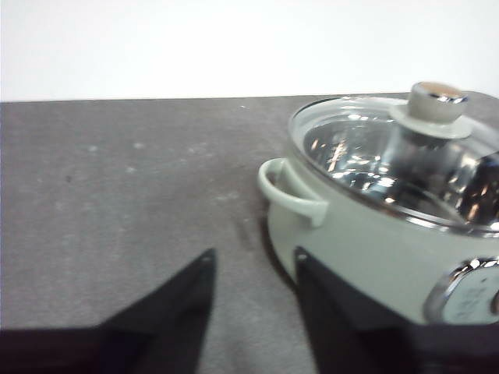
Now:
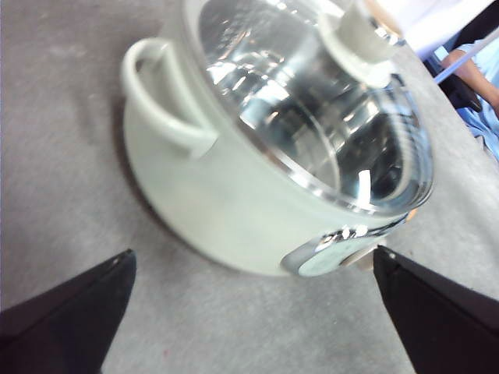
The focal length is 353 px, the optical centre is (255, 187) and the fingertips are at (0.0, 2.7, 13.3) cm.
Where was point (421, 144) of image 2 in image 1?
out of view
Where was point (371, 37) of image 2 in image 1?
[436, 105]
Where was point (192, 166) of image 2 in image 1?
[316, 233]
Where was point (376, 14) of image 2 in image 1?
[433, 89]
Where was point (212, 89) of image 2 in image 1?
[318, 171]
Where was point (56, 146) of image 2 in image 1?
[226, 255]
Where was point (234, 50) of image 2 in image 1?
[338, 161]
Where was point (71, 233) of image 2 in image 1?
[242, 313]
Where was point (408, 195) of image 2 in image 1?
out of view
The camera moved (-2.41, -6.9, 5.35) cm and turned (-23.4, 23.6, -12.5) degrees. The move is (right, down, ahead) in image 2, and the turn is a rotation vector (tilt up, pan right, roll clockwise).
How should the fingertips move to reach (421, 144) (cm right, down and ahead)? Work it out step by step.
Match in image 1: out of view, so can't triangulate
Depth ≈ 31.4 cm
Right of the camera ≈ 14.6 cm
Down from the camera ≈ -3.8 cm
From the fingertips = (right, down, depth) - fingertips = (14.6, -3.8, 31.4) - (0.0, 2.7, 13.3) = (14.6, -6.5, 18.1) cm
Between the fingers? no
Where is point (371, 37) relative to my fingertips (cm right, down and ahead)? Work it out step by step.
Match in image 1: (436, 105)
Lens distortion: small
Without the rotation = (436, 105) rotated by (23.4, -23.6, 12.5) degrees = (321, -19)
Parallax in y = -19 - 37 = -56 px
Pixels from centre = -19 - 187 = -206 px
Depth = (focal length * move down - pixels from centre * move ahead) / parallax = (353 * (-6.9) - (-206) * 5.35) / (-56) = (-2435.7 - (-1102.1)) / (-56) = -1333.6 / (-56) = 23.8 cm
Right of the camera = (x - centre x) * depth / focal length = (371 - 255) * 23.8 / 353 = 7.8 cm
Down from the camera = (y - centre y) * depth / focal length = (37 - 187) * 23.8 / 353 = -10.1 cm
From the fingertips = (right, down, depth) - fingertips = (7.8, -10.1, 23.8) - (0.0, 2.7, 13.3) = (7.8, -12.8, 10.5) cm
Between the fingers? no
